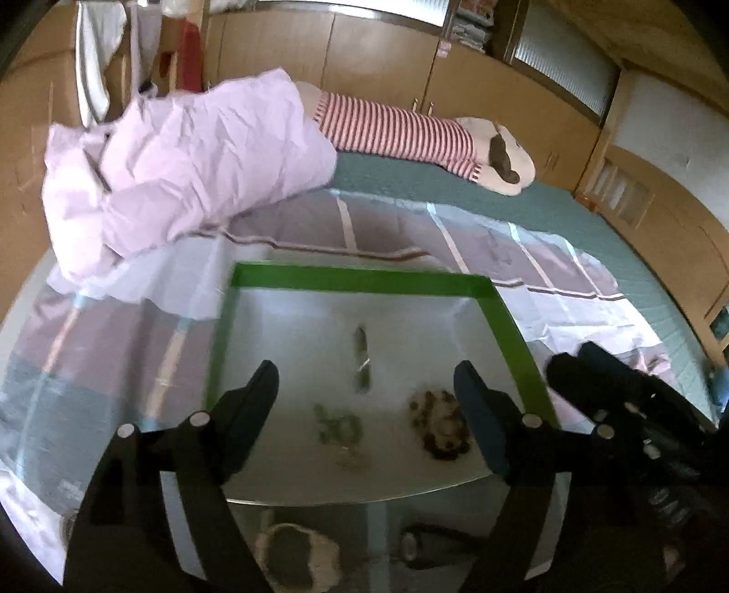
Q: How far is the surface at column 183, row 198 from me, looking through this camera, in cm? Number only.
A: 31.0
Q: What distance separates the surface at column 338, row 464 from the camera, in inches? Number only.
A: 7.9
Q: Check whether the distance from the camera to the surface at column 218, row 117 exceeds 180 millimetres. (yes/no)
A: Yes.
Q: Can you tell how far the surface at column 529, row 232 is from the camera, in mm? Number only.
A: 573
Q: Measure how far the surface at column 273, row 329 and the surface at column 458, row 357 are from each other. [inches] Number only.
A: 8.1
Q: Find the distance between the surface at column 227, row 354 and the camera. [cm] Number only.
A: 21.2
